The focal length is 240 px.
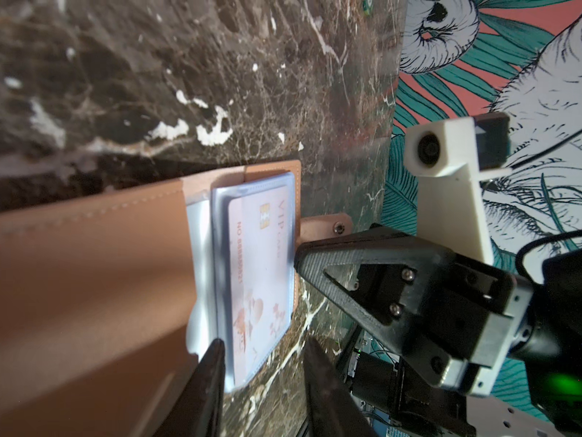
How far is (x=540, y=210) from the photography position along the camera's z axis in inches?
21.71

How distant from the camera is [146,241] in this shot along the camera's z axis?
0.07 meters

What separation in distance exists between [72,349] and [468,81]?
2.469 feet

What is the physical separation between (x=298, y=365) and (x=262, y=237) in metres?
0.16

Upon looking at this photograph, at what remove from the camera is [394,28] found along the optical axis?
0.44 metres

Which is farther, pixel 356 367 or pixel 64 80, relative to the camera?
pixel 356 367

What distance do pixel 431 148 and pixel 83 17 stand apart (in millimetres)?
177

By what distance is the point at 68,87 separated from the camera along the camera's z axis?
2.11 inches

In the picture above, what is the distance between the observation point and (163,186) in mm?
74

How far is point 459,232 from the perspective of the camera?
0.17m

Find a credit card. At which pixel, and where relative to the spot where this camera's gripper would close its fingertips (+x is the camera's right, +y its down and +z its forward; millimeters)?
[260,265], offset (-4, -26, 31)

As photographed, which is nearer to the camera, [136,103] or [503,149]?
[136,103]

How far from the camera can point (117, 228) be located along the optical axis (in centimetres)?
6.1

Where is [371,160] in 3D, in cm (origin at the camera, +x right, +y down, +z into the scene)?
(12.8, -8.9, 41.4)

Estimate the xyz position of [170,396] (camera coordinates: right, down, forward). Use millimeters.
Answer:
(-44, 60, 85)

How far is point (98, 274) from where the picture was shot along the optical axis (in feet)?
0.19

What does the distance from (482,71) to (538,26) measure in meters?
0.10

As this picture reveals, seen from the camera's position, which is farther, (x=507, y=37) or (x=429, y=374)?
(x=507, y=37)
